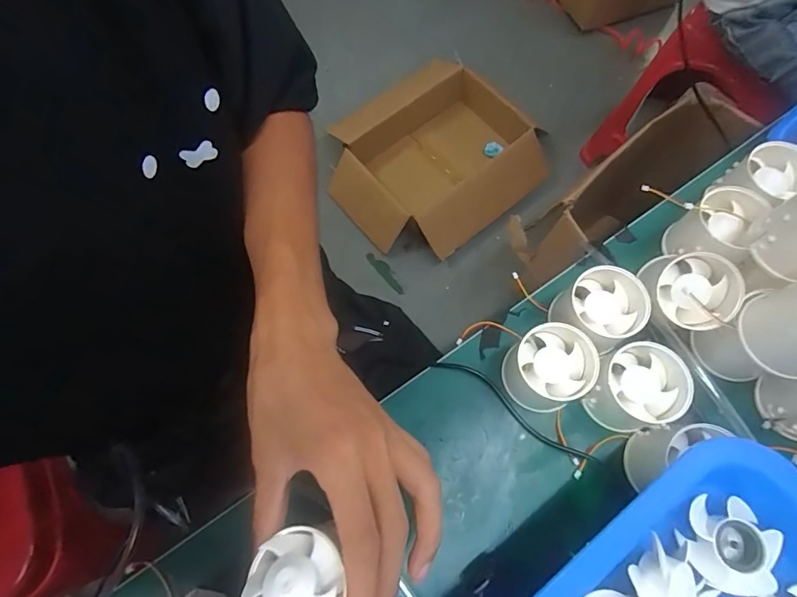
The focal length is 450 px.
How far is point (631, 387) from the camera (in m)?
0.28
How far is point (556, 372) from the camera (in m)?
0.29
